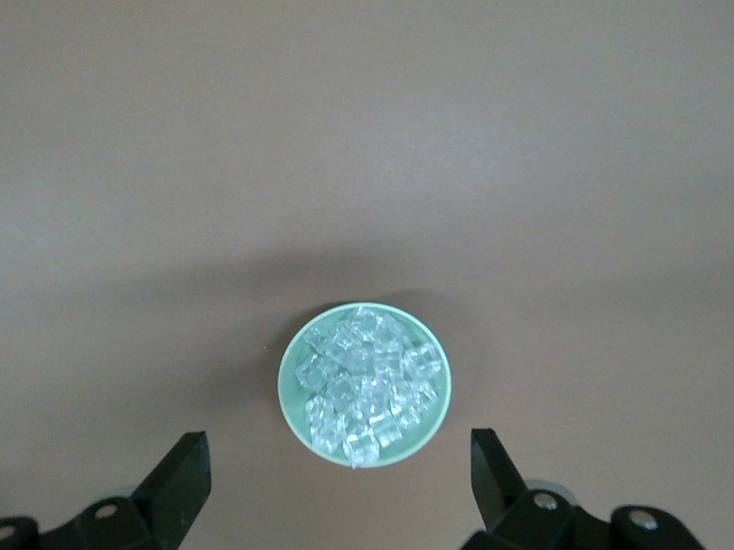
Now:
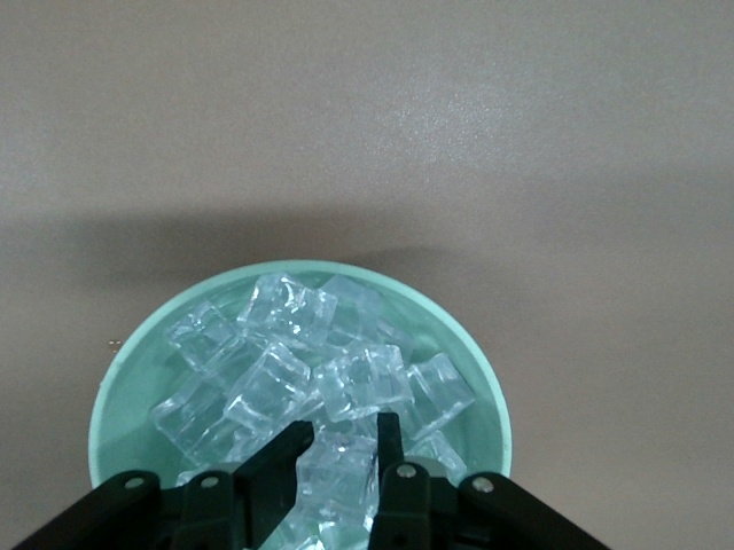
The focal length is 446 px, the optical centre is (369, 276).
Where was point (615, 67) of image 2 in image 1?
[491, 199]
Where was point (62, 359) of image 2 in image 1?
[242, 357]
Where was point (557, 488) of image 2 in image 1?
[494, 408]
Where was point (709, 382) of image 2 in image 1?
[565, 345]
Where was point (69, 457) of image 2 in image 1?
[246, 406]
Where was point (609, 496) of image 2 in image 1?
[522, 410]
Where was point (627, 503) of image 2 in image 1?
[533, 414]
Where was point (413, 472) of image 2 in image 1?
on the gripper
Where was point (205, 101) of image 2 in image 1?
[304, 233]
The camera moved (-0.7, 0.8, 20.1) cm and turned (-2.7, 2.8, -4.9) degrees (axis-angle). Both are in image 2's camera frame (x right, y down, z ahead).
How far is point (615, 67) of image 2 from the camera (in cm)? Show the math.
In image 1: (491, 199)
Lens distortion: small
Without the rotation = (491, 199) rotated by (2.7, -2.8, 4.9) degrees = (476, 188)
Shift in x = 476 - 615 = -139 px
Pixels from centre = 476 - 369 = 107 px
Depth = (focal length * move right - pixels from centre * move ahead) / shift = (446 * (-0.7) - 107 * 20.1) / (-139) = (-312.2 - 2150.7) / (-139) = -2462.9 / (-139) = 17.7 cm
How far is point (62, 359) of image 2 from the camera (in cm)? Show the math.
In image 1: (242, 357)
Lens distortion: small
Without the rotation = (242, 357) rotated by (2.7, -2.8, 4.9) degrees = (213, 324)
Shift in x = 213 - 62 = 151 px
Pixels from centre = 213 - 369 = -156 px
Depth = (focal length * move right - pixels from centre * move ahead) / shift = (446 * (-0.7) - (-156) * 20.1) / 151 = (-312.2 - (-3135.6)) / 151 = 2823.4 / 151 = 18.7 cm
